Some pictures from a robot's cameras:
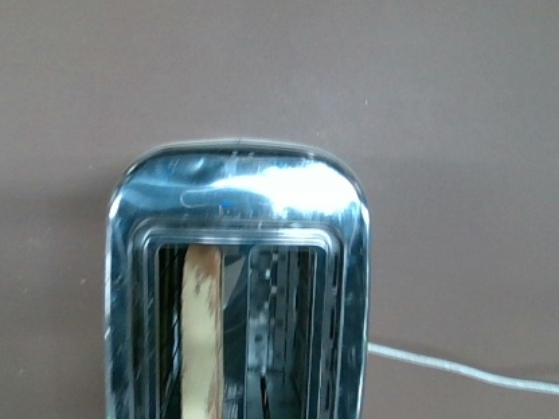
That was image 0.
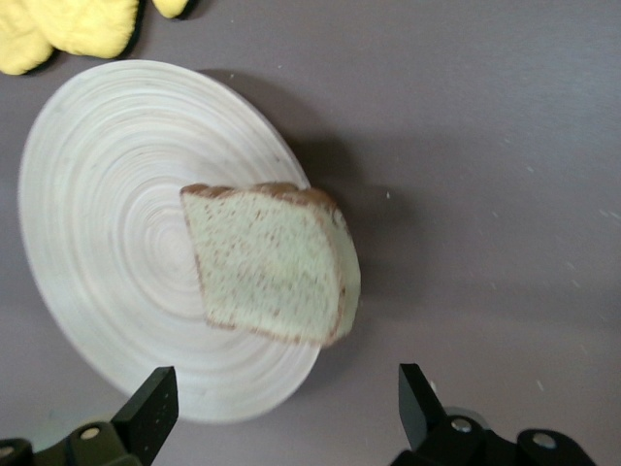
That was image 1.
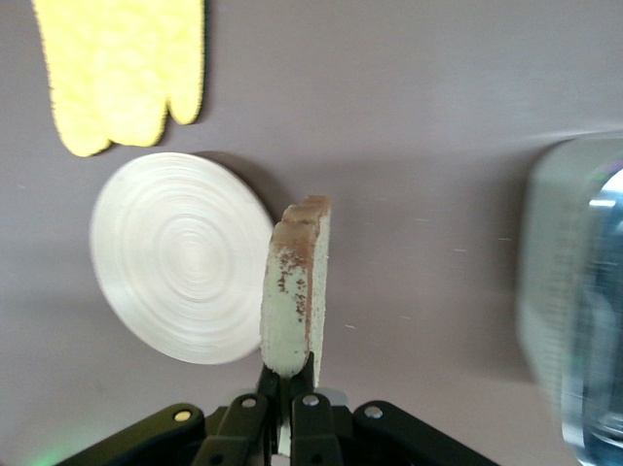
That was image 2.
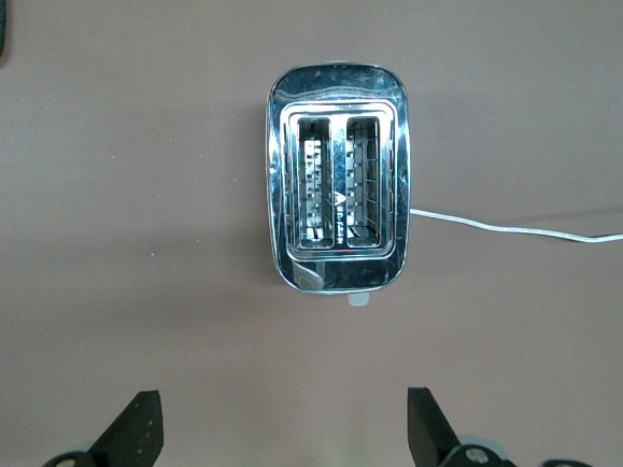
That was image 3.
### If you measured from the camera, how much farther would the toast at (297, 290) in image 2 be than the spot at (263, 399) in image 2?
by 2.1 cm

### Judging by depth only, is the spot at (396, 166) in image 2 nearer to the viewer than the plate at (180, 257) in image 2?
yes

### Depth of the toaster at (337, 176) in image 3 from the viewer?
Depth: 45.0 cm.

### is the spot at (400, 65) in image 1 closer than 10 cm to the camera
no

